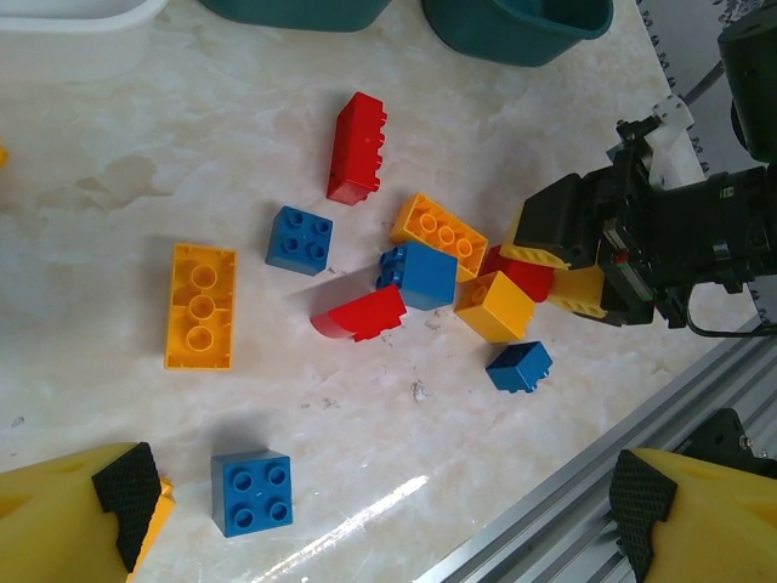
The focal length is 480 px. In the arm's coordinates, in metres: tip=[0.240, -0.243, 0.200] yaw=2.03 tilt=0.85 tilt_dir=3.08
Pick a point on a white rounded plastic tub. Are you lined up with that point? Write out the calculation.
White rounded plastic tub: at (52, 39)
Where the gripper would land if lowered vertically: (209, 436)
Error right in the image: about -0.089 m
Error up in the image: about 0.163 m
Image right, in the arm's axes = (cos(yaw), sin(yaw)) = (cos(2.03), sin(2.03)) = (-0.443, 0.896)
Image up, in the arm's axes = (-sin(yaw), cos(yaw)) = (-0.896, -0.443)
Move = error right * image right + error up * image up = -0.089 * (-0.443, 0.896) + 0.163 * (-0.896, -0.443) = (-0.107, -0.152) m
Goal = tip + move = (0.240, -0.243) + (-0.107, -0.152) = (0.133, -0.395) m
Length of the move = sqrt((-0.107)^2 + (-0.152)^2) = 0.186 m
Lined up (within 0.02 m)? 0.186 >= 0.02, so no
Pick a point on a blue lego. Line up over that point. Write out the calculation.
Blue lego: at (249, 482)
Where the gripper would land if lowered vertically: (209, 436)
Error right in the image: about 0.013 m
Error up in the image: about -0.020 m
Image right, in the arm's axes = (cos(yaw), sin(yaw)) = (cos(2.03), sin(2.03)) = (-0.443, 0.896)
Image up, in the arm's axes = (-sin(yaw), cos(yaw)) = (-0.896, -0.443)
Move = error right * image right + error up * image up = 0.013 * (-0.443, 0.896) + (-0.020) * (-0.896, -0.443) = (0.012, 0.021) m
Goal = tip + move = (0.240, -0.243) + (0.012, 0.021) = (0.252, -0.222) m
Length of the move = sqrt(0.012^2 + 0.021^2) = 0.024 m
Lined up before the move (within 0.02 m)? 0.024 >= 0.02, so no
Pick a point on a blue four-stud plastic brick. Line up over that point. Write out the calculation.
Blue four-stud plastic brick: at (300, 237)
Where the gripper would land if lowered vertically: (209, 436)
Error right in the image: about 0.038 m
Error up in the image: about 0.112 m
Image right, in the arm's axes = (cos(yaw), sin(yaw)) = (cos(2.03), sin(2.03)) = (-0.443, 0.896)
Image up, in the arm's axes = (-sin(yaw), cos(yaw)) = (-0.896, -0.443)
Move = error right * image right + error up * image up = 0.038 * (-0.443, 0.896) + 0.112 * (-0.896, -0.443) = (-0.117, -0.016) m
Goal = tip + move = (0.240, -0.243) + (-0.117, -0.016) = (0.123, -0.259) m
Length of the move = sqrt((-0.117)^2 + (-0.016)^2) = 0.118 m
Lined up before the move (within 0.02 m)? 0.118 >= 0.02, so no
